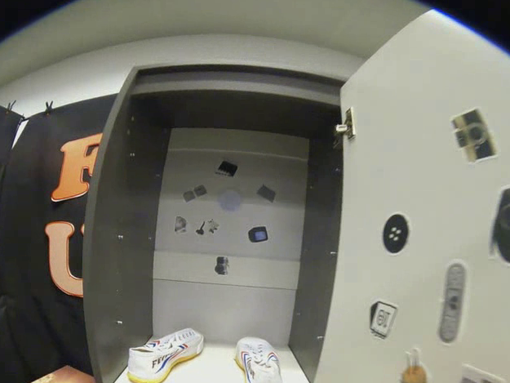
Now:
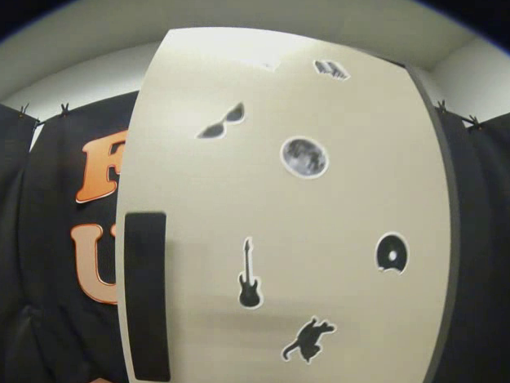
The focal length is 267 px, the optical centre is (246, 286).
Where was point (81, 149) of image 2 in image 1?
[59, 149]
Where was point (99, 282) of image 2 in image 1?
[69, 277]
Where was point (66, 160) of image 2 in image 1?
[45, 158]
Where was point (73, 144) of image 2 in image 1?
[52, 143]
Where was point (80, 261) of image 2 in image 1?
[52, 256]
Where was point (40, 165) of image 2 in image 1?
[20, 162]
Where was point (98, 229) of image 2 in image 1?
[70, 226]
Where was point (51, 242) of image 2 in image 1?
[27, 237]
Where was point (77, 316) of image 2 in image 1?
[48, 307]
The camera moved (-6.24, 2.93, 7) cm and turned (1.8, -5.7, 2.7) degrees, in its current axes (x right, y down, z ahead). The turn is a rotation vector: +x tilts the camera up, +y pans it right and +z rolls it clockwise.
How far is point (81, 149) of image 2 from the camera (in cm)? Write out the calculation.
Match in image 1: (59, 149)
Lens distortion: too large to triangulate
Depth by eye ≈ 73.0 cm
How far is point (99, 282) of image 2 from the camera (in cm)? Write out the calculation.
Match in image 1: (69, 277)
Lens distortion: too large to triangulate
Depth by eye ≈ 75.3 cm
